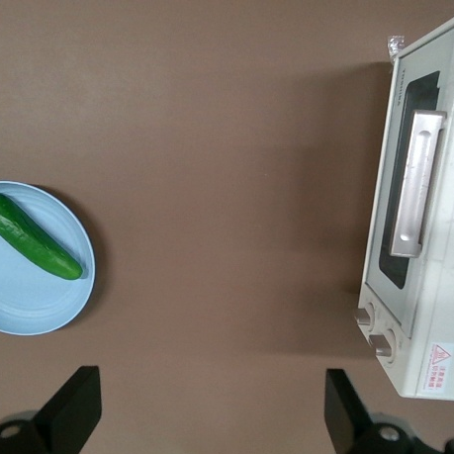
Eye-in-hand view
If this photo were flipped top-to-bottom, on which side would the silver bar handle appear, right or left? Answer: Right.
From the middle of the image, which direction, right or left, should a sideways sweep go so that it meets the silver bar handle on its way to the border? Answer: Right.
